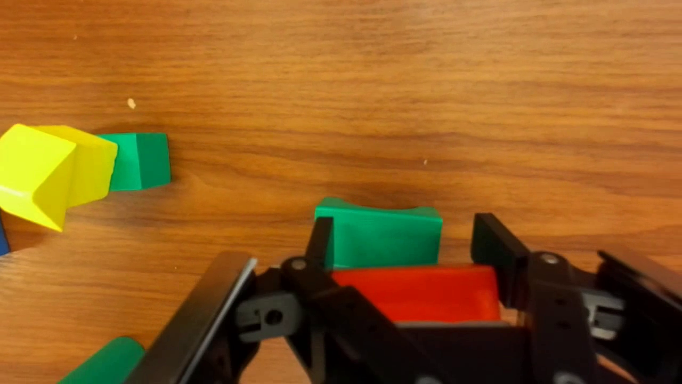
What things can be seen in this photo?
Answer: There are yellow, green and red blocks, a bit of something blue at the left edge, and a black gripper.
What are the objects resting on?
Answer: They are on a brown wooden surface.
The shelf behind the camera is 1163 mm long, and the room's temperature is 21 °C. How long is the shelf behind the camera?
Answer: The shelf behind the camera is 1163 mm long.
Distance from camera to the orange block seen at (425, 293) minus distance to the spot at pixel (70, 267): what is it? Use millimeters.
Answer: -110mm
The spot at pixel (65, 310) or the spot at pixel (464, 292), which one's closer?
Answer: the spot at pixel (464, 292)
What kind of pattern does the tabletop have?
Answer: Wood grain streaks
